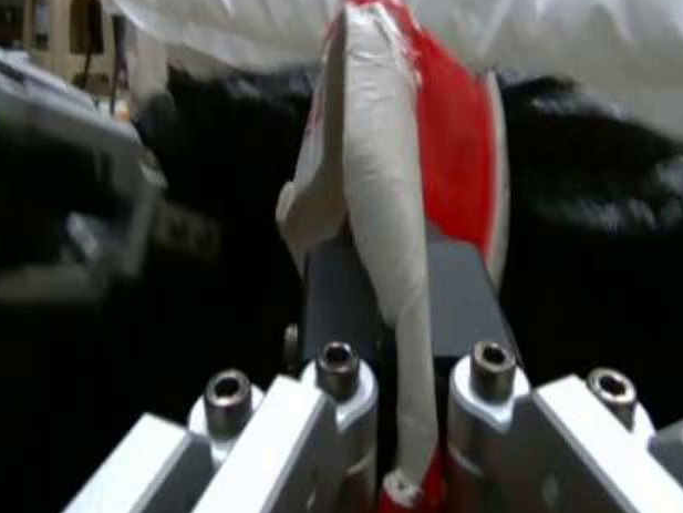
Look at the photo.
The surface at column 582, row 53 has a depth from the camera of 42 centimetres.
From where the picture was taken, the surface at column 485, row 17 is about 47 centimetres away.
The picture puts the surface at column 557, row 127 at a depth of 16 centimetres.
